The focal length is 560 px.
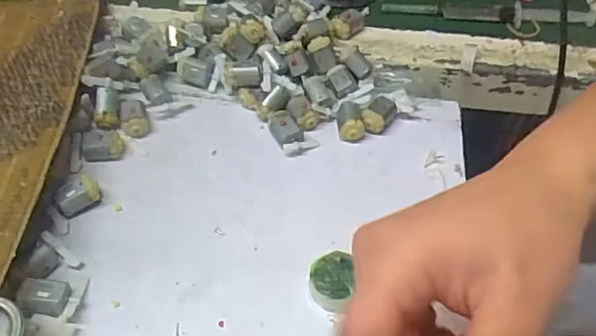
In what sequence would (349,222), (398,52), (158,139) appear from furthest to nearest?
1. (398,52)
2. (158,139)
3. (349,222)

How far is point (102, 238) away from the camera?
14.28 inches

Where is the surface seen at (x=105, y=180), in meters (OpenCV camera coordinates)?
(-0.136, 0.009, 0.393)

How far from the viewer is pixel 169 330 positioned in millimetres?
326

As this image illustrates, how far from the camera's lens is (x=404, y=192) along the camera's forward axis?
393 millimetres

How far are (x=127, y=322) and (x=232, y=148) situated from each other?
0.482ft

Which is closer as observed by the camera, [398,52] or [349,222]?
[349,222]

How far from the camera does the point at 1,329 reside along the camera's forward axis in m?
0.279

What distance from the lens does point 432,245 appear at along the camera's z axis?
0.193 meters

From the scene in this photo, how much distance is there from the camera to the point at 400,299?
190mm

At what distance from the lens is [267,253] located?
360mm

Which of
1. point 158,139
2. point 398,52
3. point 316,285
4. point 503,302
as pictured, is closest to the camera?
point 503,302

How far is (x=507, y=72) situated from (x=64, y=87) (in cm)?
34.6

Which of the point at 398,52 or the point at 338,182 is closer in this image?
the point at 338,182

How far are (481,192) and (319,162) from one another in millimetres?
207

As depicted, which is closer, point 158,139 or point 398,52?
point 158,139

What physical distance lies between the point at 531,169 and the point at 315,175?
197 mm

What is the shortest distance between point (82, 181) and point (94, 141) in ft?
0.130

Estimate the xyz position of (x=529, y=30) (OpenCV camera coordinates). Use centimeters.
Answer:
(21.2, -12.6, 51.0)

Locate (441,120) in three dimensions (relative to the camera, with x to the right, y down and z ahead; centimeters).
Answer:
(11.3, -3.8, 44.1)

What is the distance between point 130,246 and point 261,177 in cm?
10.1

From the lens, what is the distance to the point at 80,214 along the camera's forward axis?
0.372m

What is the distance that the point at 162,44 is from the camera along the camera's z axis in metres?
0.448
